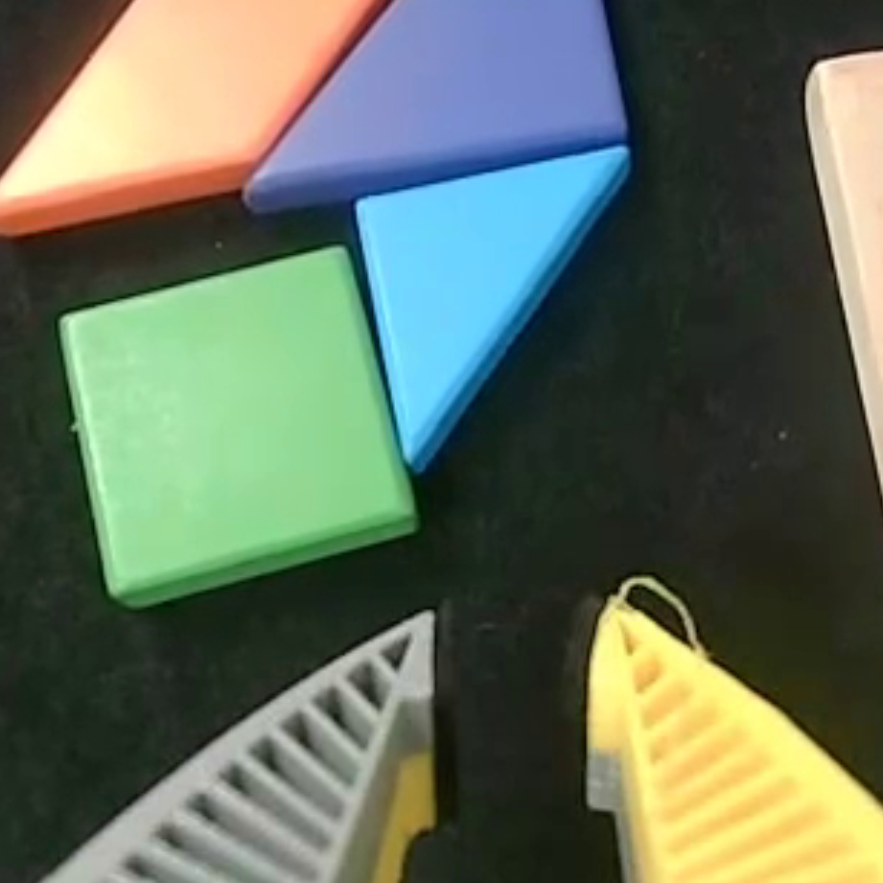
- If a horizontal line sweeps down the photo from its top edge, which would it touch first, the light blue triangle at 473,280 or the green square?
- the light blue triangle
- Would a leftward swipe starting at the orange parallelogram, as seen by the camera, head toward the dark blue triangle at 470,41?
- no
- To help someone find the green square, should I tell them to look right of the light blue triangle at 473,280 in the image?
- no
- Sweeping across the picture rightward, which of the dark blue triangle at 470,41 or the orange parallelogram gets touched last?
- the dark blue triangle
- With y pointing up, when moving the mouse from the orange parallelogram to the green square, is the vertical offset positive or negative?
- negative
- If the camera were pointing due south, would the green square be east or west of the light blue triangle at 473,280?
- east
